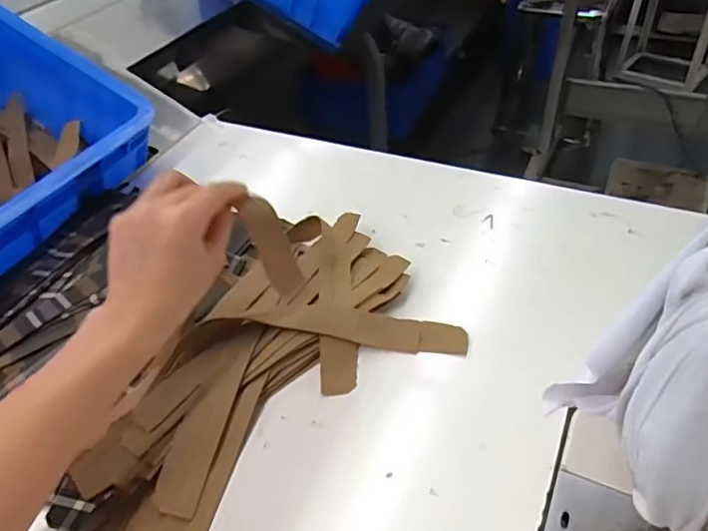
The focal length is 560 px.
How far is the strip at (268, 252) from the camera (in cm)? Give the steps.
Opposite edges: (250, 194), (293, 296)
Physical span ≈ 8.7 cm
Span in pixels = sqrt((293 - 250)^2 + (296 - 194)^2) = 111 px
Depth = focal length * physical span / span in pixels = 560 * 8.7 / 111 = 43.9 cm
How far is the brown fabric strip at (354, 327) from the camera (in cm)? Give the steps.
Opposite edges: (215, 310), (467, 352)
Physical span ≈ 20.9 cm
Span in pixels = sqrt((467 - 215)^2 + (352 - 310)^2) = 255 px
Depth = focal length * physical span / span in pixels = 560 * 20.9 / 255 = 45.9 cm
